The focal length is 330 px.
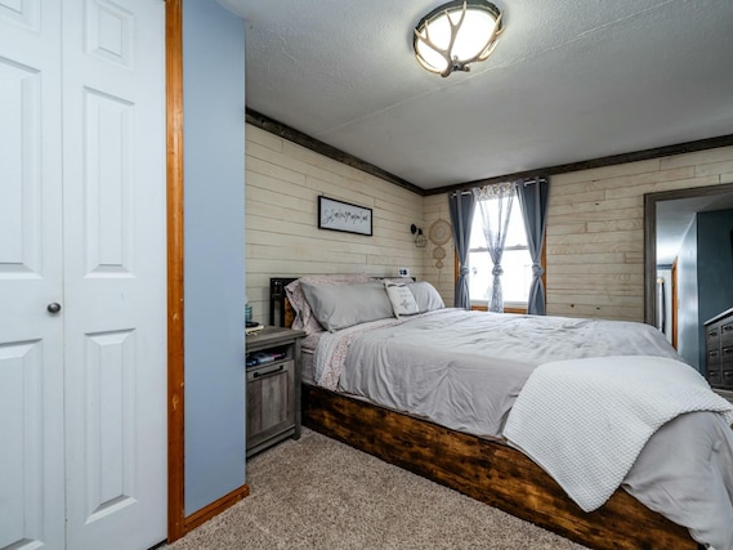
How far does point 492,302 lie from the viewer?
14.9ft

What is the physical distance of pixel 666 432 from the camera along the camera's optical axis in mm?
1260

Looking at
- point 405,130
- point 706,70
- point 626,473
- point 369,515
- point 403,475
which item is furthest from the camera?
point 405,130

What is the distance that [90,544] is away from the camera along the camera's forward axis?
1179mm

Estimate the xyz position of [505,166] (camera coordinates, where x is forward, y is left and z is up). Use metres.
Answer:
(4.16, -1.69, 1.32)

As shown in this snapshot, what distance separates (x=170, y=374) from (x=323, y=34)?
6.37ft

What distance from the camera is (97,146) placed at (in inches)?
47.3

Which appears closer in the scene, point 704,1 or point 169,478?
point 169,478

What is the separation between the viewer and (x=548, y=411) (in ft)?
4.86

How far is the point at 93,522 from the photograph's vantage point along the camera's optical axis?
1.18m

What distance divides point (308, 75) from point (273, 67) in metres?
0.23

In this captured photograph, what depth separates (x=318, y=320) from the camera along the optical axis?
2545mm

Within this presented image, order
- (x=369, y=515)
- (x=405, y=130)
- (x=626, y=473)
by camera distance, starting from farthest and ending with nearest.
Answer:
(x=405, y=130), (x=369, y=515), (x=626, y=473)

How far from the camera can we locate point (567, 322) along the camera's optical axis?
9.56 ft

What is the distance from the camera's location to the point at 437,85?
2422mm

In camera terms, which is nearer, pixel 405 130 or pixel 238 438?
pixel 238 438

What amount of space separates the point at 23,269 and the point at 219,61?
122 cm

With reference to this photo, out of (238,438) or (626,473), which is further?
(238,438)

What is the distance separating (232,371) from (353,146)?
8.81 ft

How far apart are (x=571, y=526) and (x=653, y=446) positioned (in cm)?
51

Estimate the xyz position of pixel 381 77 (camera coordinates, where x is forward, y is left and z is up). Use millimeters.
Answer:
(2317, -102, 1361)

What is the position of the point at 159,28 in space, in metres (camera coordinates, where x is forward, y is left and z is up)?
(1.37, 0.87, 1.04)

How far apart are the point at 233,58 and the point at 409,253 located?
356cm
